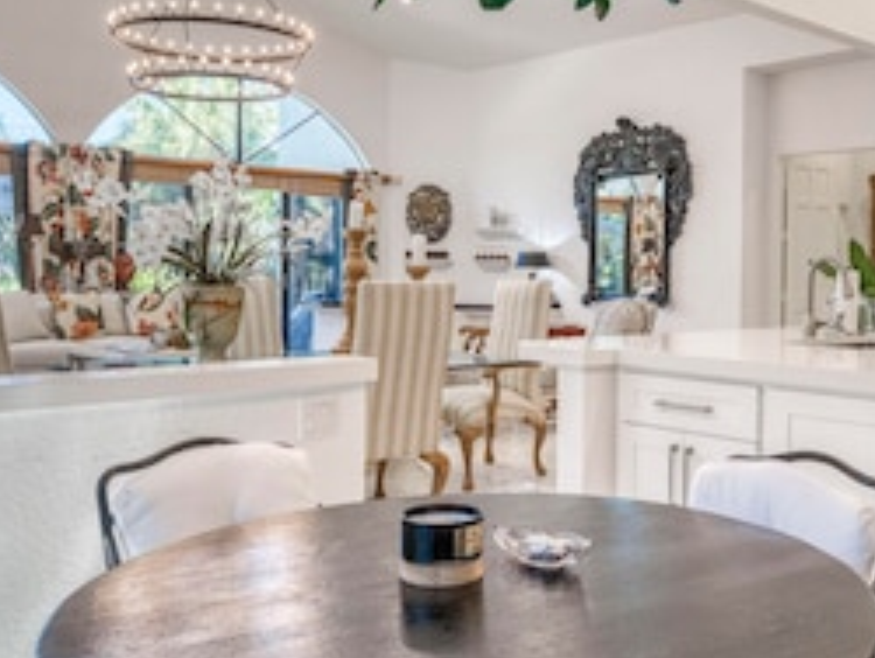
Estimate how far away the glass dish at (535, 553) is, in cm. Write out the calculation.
Edges: (492, 541), (590, 549)
Real size ≈ 15.2 cm
Size in pixels = sqrt((590 - 492)^2 + (549 - 541)^2) = 98 px
Focal length ≈ 1010 px
Distance from the camera = focal length * real size / size in pixels = 1010 * 15.2 / 98 = 156.7 cm
